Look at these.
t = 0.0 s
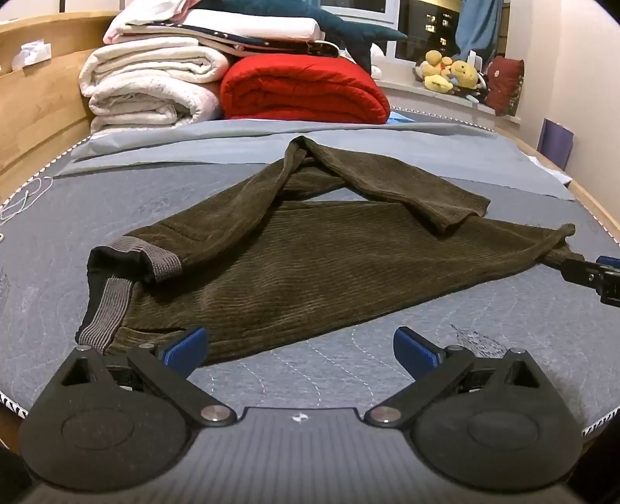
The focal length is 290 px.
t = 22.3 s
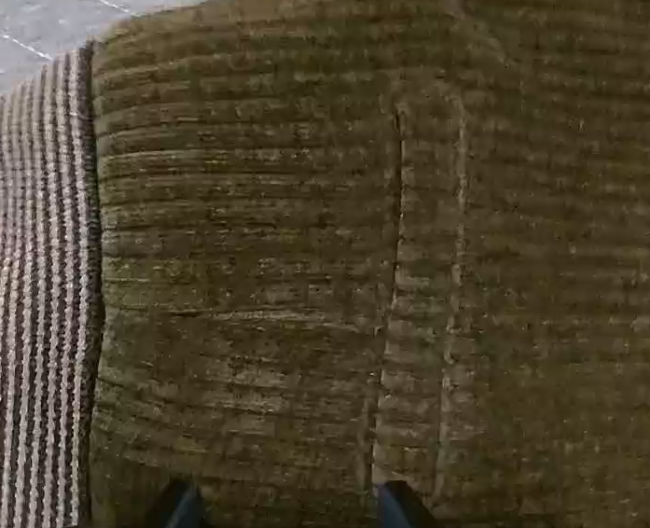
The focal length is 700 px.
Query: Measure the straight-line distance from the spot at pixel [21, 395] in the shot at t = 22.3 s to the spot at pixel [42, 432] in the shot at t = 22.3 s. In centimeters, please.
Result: 1
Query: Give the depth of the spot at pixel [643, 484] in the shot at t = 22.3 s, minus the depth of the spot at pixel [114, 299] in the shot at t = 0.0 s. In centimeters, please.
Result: -20
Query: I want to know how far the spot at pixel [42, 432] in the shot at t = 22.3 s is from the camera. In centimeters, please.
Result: 14
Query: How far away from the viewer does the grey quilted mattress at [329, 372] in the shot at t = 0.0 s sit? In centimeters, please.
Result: 29
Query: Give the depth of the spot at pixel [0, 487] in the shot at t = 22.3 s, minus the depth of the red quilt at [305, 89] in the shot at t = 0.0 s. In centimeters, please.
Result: -68
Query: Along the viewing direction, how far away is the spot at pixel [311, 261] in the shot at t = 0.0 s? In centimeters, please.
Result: 42
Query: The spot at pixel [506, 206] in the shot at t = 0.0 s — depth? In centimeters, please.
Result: 61
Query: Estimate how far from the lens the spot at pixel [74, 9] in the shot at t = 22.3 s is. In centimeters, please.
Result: 25
